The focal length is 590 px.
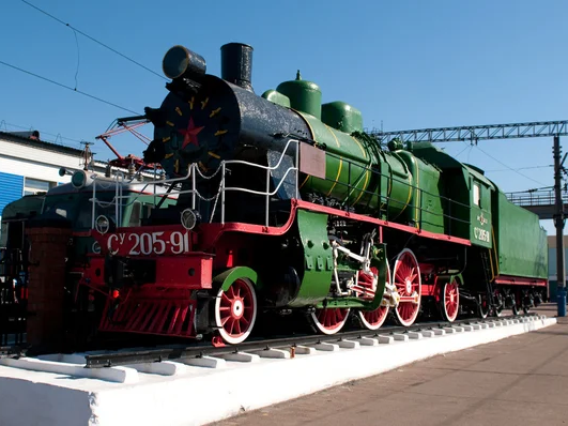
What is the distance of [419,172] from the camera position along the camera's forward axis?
41.6ft

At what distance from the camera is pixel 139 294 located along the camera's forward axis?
7160mm

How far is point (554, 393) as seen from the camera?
275 inches

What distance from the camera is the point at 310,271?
7.68 metres

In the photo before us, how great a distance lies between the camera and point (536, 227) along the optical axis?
21.4 meters

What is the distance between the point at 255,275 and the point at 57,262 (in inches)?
97.2

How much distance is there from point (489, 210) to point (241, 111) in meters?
9.97

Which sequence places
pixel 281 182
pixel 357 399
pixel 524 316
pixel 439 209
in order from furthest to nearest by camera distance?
pixel 524 316 > pixel 439 209 > pixel 281 182 > pixel 357 399

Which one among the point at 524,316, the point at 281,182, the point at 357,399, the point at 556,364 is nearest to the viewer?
the point at 357,399

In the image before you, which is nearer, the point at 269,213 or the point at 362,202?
the point at 269,213

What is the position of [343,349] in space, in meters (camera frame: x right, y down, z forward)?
(0.82, 1.87, 8.14)

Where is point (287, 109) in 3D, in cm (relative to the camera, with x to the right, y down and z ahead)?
(5, -156, 895)

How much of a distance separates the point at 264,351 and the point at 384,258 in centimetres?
336

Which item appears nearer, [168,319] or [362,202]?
[168,319]

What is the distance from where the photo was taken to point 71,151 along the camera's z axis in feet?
81.8

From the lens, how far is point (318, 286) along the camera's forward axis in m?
7.91

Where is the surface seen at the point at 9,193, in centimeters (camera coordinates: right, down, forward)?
(-1060, -76, 2267)

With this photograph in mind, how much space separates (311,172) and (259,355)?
2.77 metres

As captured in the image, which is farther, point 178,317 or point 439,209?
point 439,209

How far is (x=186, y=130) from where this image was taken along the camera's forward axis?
821 centimetres

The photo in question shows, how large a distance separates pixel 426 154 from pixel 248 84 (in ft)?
23.4

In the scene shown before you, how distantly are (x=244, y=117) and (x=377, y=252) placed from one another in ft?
11.9

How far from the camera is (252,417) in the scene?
556cm
